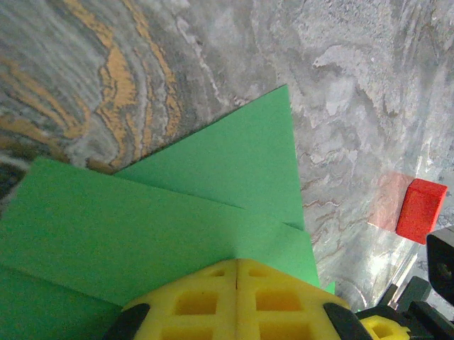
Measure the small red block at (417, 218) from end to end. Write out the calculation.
Real span ~ 6.5 cm
Endpoints: (410, 239), (430, 181)
Span in the image = sqrt((430 - 410)**2 + (239 - 181)**2) = 61 px
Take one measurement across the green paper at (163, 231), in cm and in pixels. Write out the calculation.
Real span ~ 2.4 cm
Endpoints: (149, 290), (174, 192)
Span in the image = sqrt((174 - 149)**2 + (290 - 192)**2) = 101 px
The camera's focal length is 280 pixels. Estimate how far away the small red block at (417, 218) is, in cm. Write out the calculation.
Depth = focal length * real span / span in the image = 280 * 6.5 / 61 = 29.8 cm
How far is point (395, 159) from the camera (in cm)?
21.2
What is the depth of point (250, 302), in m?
0.063
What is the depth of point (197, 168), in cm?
6.8
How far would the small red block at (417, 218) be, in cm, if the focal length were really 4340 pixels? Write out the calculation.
Depth = focal length * real span / span in the image = 4340 * 6.5 / 61 = 462.5 cm
